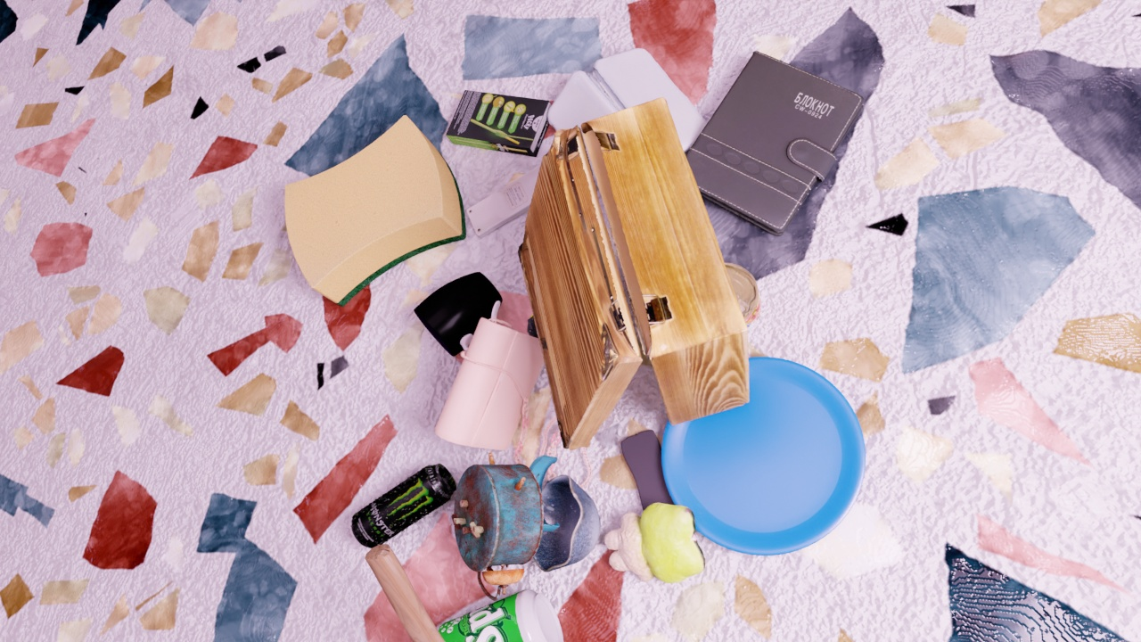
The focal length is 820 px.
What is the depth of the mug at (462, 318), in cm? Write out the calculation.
Edge pixels: (432, 335), (492, 283)
True size ≈ 10.6 cm
Size in pixels = √((492 − 432)² + (335 − 283)²) = 79 px
Depth = focal length × true size / size in pixels = 820 × 10.6 / 79 = 110.0 cm
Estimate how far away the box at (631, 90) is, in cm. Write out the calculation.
Edge pixels: (555, 99), (704, 123)
True size ≈ 20.8 cm
Size in pixels = √((704 − 555)² + (123 − 99)²) = 151 px
Depth = focal length × true size / size in pixels = 820 × 20.8 / 151 = 113.0 cm
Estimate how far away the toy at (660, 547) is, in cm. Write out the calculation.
Edge pixels: (603, 541), (696, 541)
True size ≈ 10.5 cm
Size in pixels = 696 − 603 = 93 px
Depth = focal length × true size / size in pixels = 820 × 10.5 / 93 = 92.6 cm
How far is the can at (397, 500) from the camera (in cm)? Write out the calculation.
Edge pixels: (355, 537), (451, 474)
True size ≈ 14.6 cm
Size in pixels = √((451 − 355)² + (537 − 474)²) = 115 px
Depth = focal length × true size / size in pixels = 820 × 14.6 / 115 = 104.1 cm
